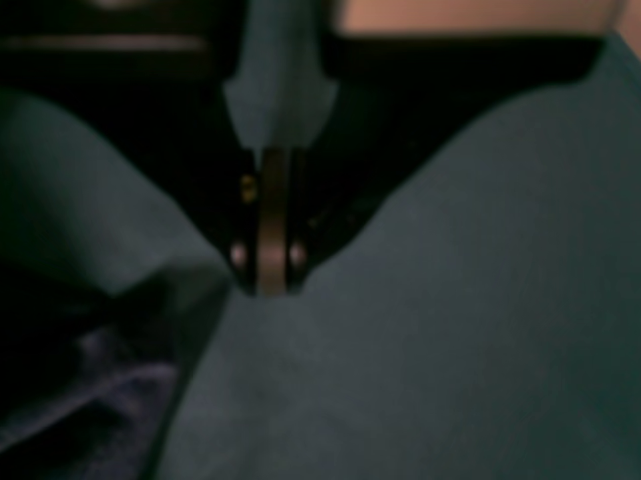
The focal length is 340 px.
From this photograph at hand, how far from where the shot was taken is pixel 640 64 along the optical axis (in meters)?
0.227

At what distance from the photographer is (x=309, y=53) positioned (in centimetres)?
15.2

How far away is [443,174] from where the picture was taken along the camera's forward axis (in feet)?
0.543

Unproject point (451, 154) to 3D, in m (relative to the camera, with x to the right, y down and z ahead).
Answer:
(0.059, -0.039, 0.169)

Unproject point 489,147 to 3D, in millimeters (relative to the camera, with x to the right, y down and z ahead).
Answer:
(77, -43, 176)

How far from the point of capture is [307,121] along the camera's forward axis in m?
0.147

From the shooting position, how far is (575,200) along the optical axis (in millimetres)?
181

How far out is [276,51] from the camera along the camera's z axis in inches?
5.83

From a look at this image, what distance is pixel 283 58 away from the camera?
0.148 meters

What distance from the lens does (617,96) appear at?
20.9 centimetres

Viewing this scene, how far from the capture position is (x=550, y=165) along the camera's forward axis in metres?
0.182

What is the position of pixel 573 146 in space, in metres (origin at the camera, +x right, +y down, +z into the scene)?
(0.120, -0.045, 0.189)
